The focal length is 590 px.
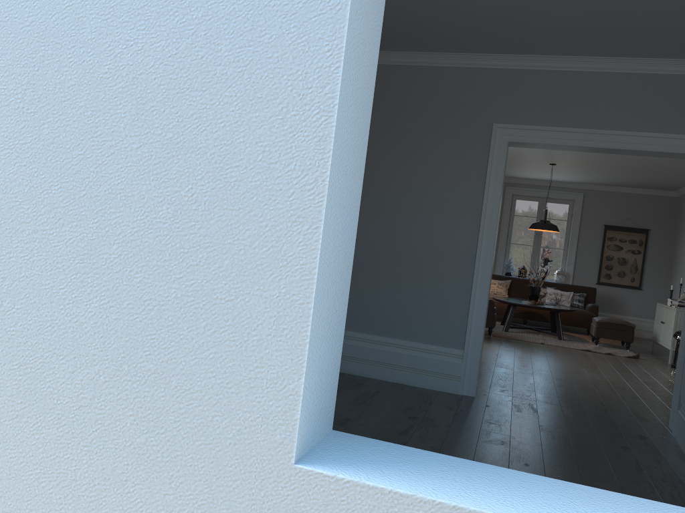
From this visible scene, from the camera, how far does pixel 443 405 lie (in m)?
4.40

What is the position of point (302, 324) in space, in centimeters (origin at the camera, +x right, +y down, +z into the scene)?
(-6, 11, 93)

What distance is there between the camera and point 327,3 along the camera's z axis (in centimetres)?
93

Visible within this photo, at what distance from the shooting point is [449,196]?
487 centimetres

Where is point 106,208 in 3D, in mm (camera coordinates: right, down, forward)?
(-414, -77, 1042)

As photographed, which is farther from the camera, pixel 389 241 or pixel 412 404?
pixel 389 241

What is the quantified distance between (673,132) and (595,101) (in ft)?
1.96

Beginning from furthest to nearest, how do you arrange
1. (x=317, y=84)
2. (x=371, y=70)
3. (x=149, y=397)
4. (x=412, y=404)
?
(x=412, y=404)
(x=371, y=70)
(x=149, y=397)
(x=317, y=84)

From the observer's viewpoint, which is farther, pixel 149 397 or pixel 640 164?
pixel 640 164

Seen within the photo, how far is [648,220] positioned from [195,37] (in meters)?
11.6

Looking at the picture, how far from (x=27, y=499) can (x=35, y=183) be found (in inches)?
22.8

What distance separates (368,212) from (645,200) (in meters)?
8.05

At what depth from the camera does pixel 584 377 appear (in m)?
6.25

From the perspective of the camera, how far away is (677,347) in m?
7.67

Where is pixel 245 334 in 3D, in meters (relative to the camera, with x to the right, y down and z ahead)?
(-0.16, 0.13, 0.96)

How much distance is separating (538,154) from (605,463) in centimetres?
610

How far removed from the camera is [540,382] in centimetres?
568

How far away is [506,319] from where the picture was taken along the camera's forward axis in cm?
1004

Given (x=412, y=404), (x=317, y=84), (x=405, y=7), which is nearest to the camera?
(x=317, y=84)

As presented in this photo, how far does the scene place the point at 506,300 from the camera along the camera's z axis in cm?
946

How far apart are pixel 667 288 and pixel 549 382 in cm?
635

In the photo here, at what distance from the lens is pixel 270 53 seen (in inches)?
37.7

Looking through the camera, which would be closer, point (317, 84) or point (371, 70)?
point (317, 84)
